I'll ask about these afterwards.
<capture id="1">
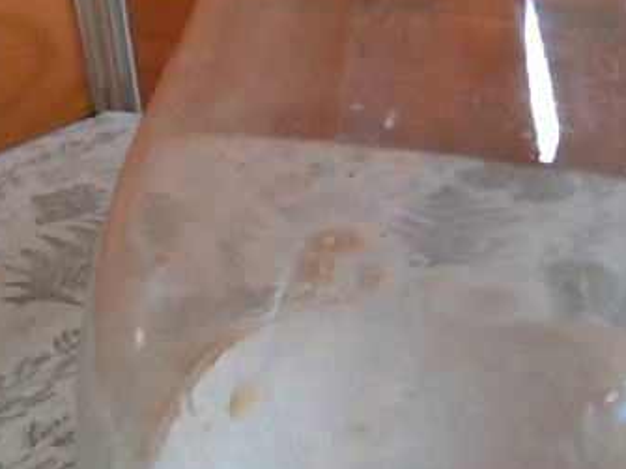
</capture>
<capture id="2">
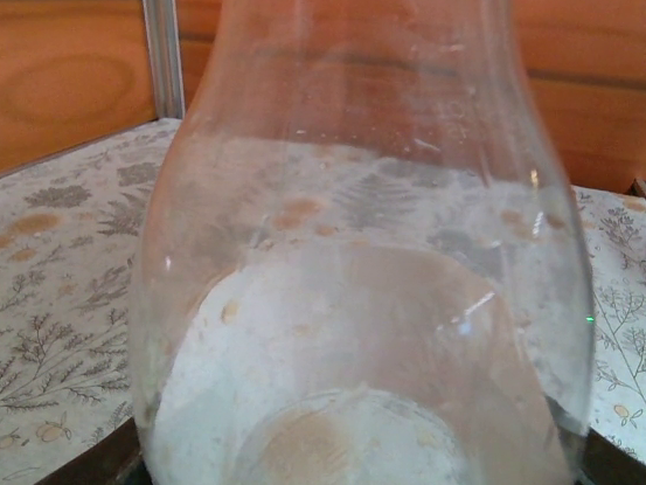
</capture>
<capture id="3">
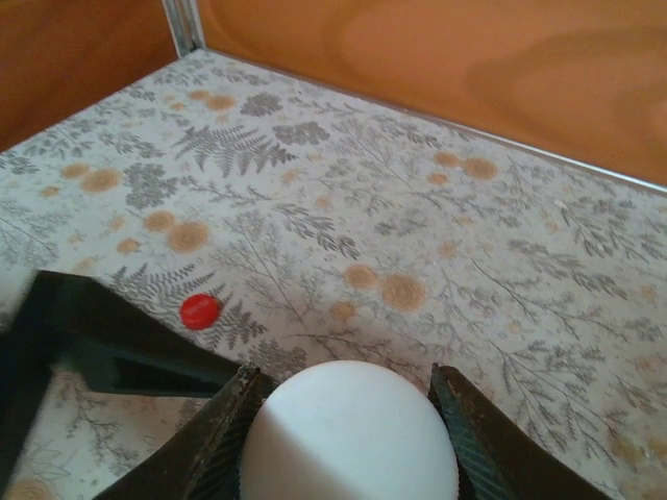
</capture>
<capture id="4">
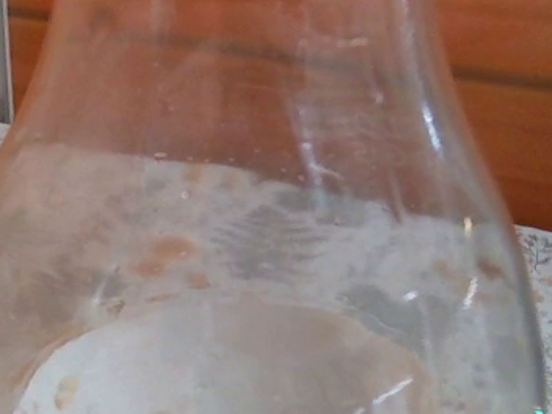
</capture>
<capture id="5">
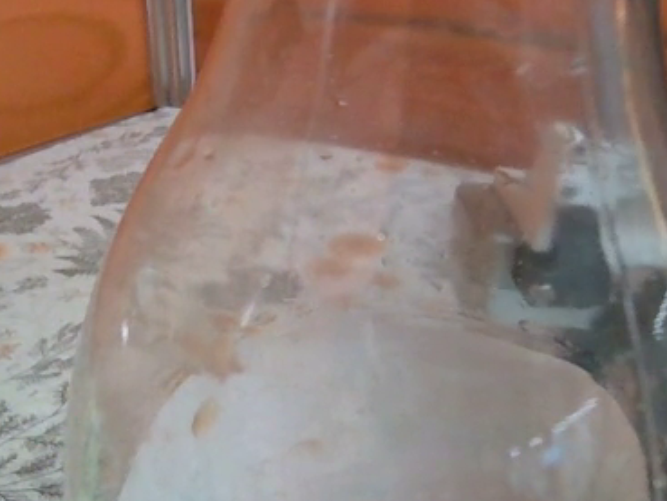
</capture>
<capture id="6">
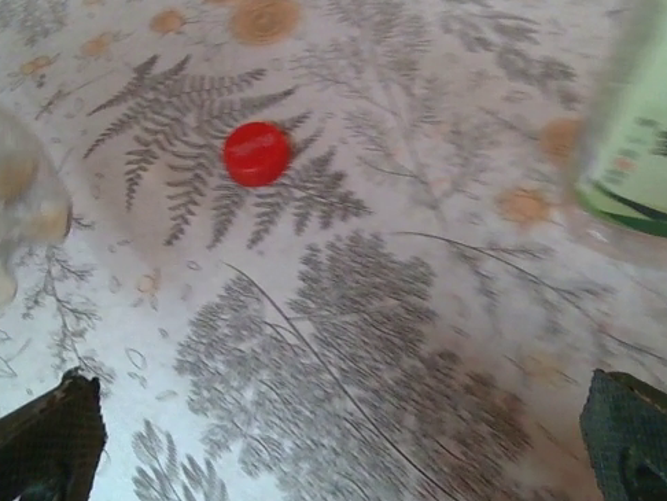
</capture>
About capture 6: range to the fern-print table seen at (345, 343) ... 8.2 inches
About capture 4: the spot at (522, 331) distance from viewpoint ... 16.4 inches
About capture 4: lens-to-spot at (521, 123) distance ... 24.9 inches
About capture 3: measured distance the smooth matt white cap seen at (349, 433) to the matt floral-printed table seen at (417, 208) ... 14.8 inches
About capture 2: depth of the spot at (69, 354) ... 11.4 inches
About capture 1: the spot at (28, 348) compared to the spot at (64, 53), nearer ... the spot at (28, 348)
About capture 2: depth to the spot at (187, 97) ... 30.8 inches
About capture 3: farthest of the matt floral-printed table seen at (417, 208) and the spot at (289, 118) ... the spot at (289, 118)
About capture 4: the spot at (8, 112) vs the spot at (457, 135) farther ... the spot at (8, 112)
